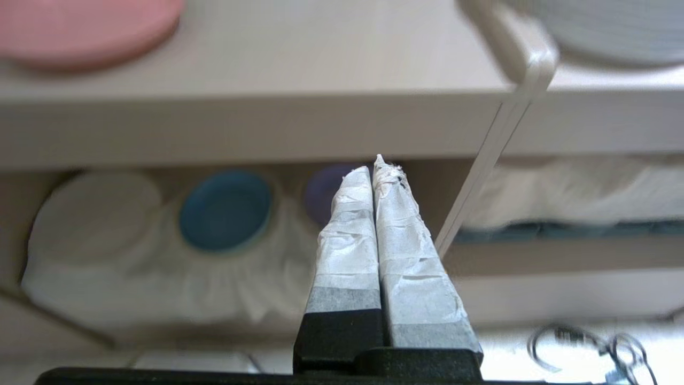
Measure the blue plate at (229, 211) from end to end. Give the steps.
True size ≈ 19.5 cm
Endpoints: (180, 211), (270, 211)
Apparent size = 270 − 180 = 90 px
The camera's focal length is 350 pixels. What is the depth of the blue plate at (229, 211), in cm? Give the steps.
Distance = focal length × true size / apparent size = 350 × 19.5 / 90 = 75.8 cm
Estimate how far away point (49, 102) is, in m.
0.303
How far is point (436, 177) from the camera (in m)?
0.559
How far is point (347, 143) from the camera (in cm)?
37.1
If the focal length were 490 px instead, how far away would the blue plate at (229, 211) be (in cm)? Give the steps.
Distance = focal length × true size / apparent size = 490 × 19.5 / 90 = 106.2 cm
